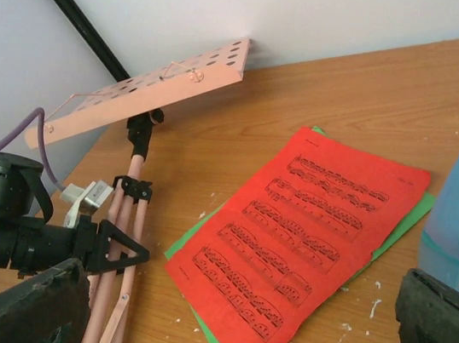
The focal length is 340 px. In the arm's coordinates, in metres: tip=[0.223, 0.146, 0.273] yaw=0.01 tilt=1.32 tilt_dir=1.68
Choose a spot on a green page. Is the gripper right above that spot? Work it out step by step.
Green page: at (413, 216)
Going straight down, the gripper lands: below the image
Gap right in the image ≈ 0.094 m
Gap up in the image ≈ 0.181 m
Image right, in the arm's axes = (cos(yaw), sin(yaw)) = (cos(0.01), sin(0.01)) = (1.000, 0.010)
Image up, in the arm's axes = (-sin(yaw), cos(yaw)) = (-0.010, 1.000)
Move = gap right × image right + gap up × image up = 0.094 × (1.000, 0.010) + 0.181 × (-0.010, 1.000) = (0.092, 0.182) m
Goal = tip + move = (0.223, 0.146) + (0.092, 0.182) = (0.315, 0.328) m
Length of the move = √(0.092² + 0.182²) = 0.204 m
Lined up (within 0.02 m)? 0.204 ≥ 0.02, so no
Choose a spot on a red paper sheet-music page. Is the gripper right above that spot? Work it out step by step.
Red paper sheet-music page: at (305, 225)
Going straight down, the gripper lands: below the image
Gap right in the image ≈ -0.025 m
Gap up in the image ≈ 0.204 m
Image right, in the arm's axes = (cos(yaw), sin(yaw)) = (cos(0.01), sin(0.01)) = (1.000, 0.010)
Image up, in the arm's axes = (-sin(yaw), cos(yaw)) = (-0.010, 1.000)
Move = gap right × image right + gap up × image up = -0.025 × (1.000, 0.010) + 0.204 × (-0.010, 1.000) = (-0.027, 0.204) m
Goal = tip + move = (0.223, 0.146) + (-0.027, 0.204) = (0.196, 0.350) m
Length of the move = √((-0.027)² + 0.204²) = 0.206 m
Lined up (within 0.02 m)? 0.206 ≥ 0.02, so no
